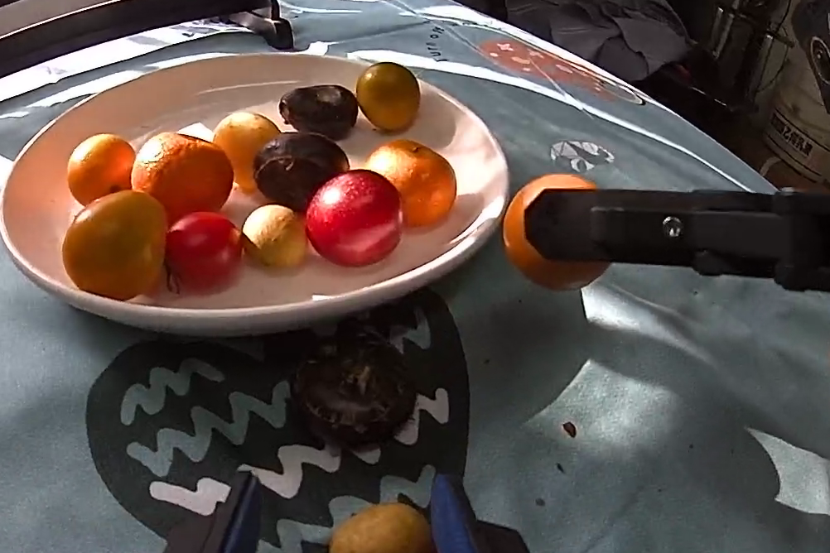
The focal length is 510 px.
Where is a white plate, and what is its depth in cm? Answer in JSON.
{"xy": [451, 108], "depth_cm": 27.5}
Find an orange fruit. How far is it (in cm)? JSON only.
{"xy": [557, 274], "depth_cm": 13.2}
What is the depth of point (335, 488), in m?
0.162
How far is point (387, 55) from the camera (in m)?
0.389
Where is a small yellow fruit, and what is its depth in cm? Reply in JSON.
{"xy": [380, 546], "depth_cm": 12.7}
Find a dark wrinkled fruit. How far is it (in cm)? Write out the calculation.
Location: (355, 396)
Edges: (328, 342), (384, 441)
Span in the image = sqrt((384 - 328)^2 + (441 - 342)^2) = 114 px
Physical span: about 3.9 cm
Distance = focal length * physical span / span in the image = 510 * 3.9 / 114 = 17.4 cm
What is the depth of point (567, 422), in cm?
18.1
